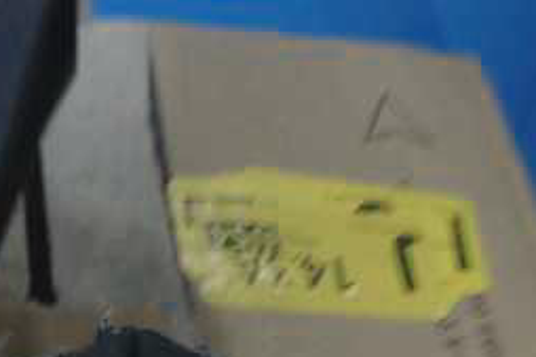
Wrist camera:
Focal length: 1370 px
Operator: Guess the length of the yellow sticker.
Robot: 0.061 metres.
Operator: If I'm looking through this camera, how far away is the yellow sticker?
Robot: Roughly 0.255 metres.
